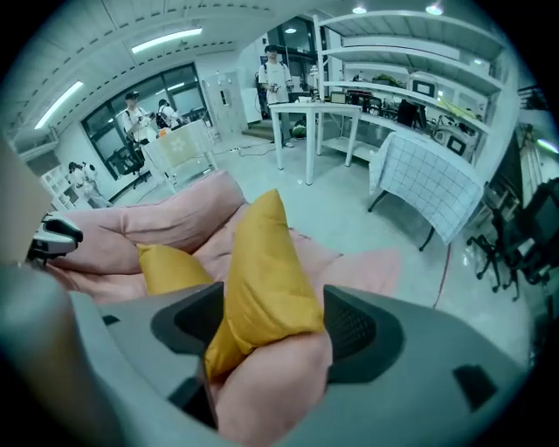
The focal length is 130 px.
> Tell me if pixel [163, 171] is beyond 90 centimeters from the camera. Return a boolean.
True
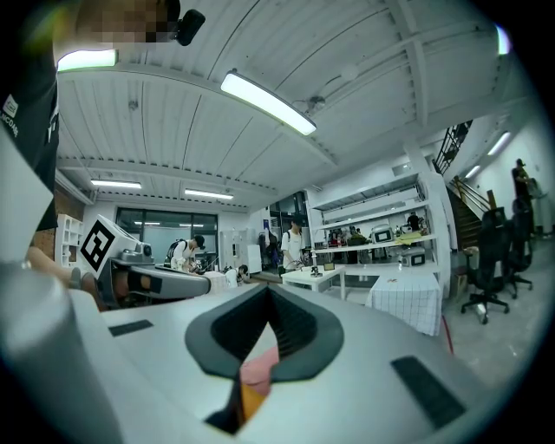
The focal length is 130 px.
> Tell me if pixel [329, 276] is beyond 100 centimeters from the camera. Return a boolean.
True
